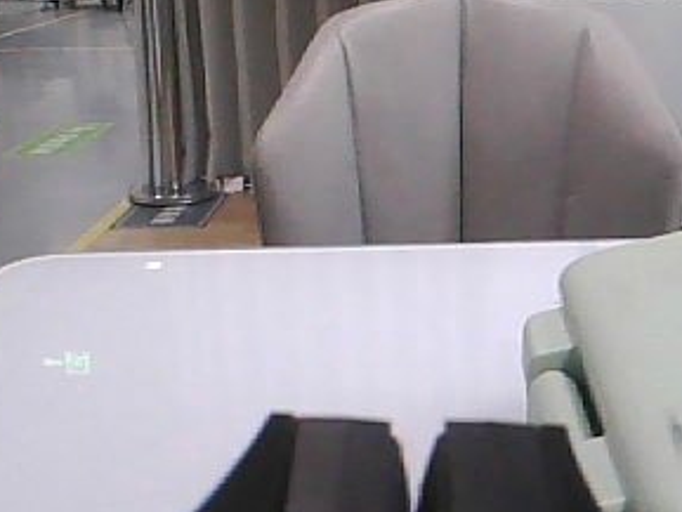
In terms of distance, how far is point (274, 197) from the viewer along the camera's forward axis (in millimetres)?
1308

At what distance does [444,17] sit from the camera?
140.2 cm

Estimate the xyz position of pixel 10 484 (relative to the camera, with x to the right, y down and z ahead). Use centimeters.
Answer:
(-16.5, 11.5, 59.9)

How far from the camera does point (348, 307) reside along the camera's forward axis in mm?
816

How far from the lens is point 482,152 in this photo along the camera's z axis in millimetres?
1398

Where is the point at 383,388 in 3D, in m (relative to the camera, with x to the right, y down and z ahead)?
(0.025, 0.078, 0.684)

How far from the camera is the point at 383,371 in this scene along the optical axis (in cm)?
70.6

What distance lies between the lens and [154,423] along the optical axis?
25.80 inches

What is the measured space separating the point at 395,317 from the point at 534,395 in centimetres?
31.8

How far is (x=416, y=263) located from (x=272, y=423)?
79.6cm

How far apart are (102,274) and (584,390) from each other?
20.72 inches

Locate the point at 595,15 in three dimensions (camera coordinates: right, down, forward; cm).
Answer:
(30.5, -28.8, 136.4)

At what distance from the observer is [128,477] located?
596 mm

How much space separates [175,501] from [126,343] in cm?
22.2

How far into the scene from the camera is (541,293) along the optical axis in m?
0.82

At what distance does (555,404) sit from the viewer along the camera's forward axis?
45.8 cm

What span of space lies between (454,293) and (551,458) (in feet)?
2.39
